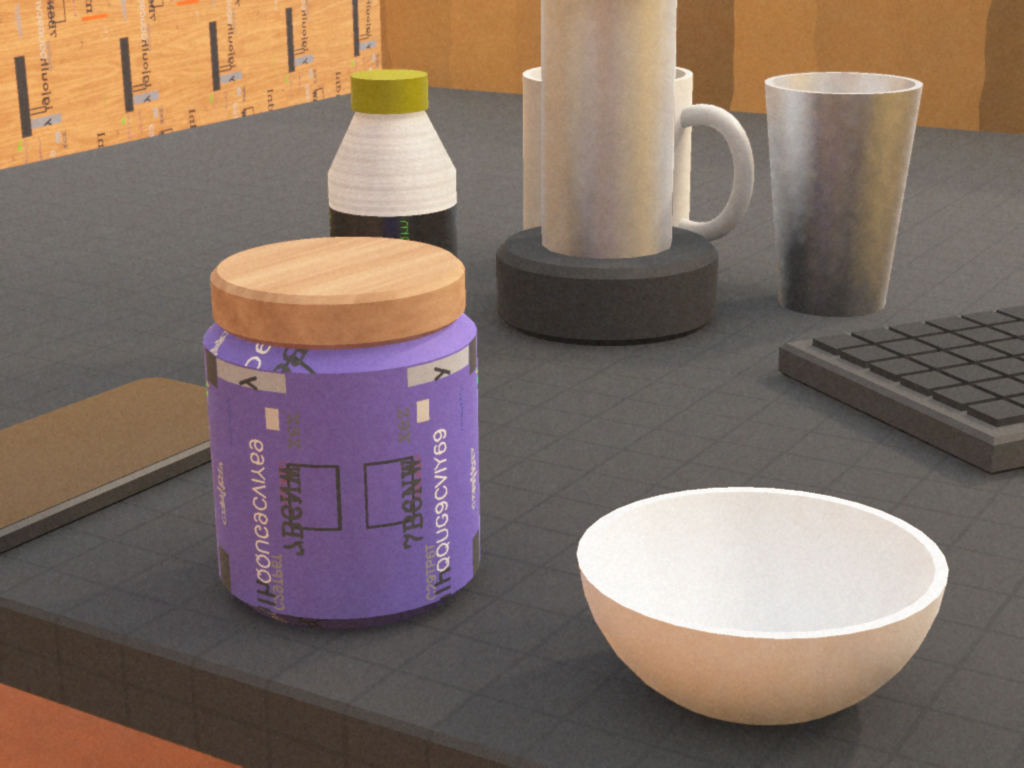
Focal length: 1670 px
What's farther from the viewpoint: the jar at pixel (343,429) or the cup at pixel (838,185)?
Answer: cup
how far apart the bowl at pixel (761,588) and the jar at pixel (343,429)
(in cm) Round it.
Answer: 12
Now find how far the cup at pixel (838,185) is from the point at (858,655). (in cm) Round it.
Answer: 39
Along the viewing direction, how far away is the bowl at pixel (761,588), in cm? Round it.
Answer: 47
Estimate the camera's range to the point at (692,738). (in cm) Round it.
Answer: 41
Checking: how far is the point at (477,109) from my camera right now, in cm? Round it.
Answer: 136
The point at (858,655): less than 24 cm from camera?
Answer: nope
is the point at (96,767) more distant from the lens than the point at (216,479)
Answer: yep
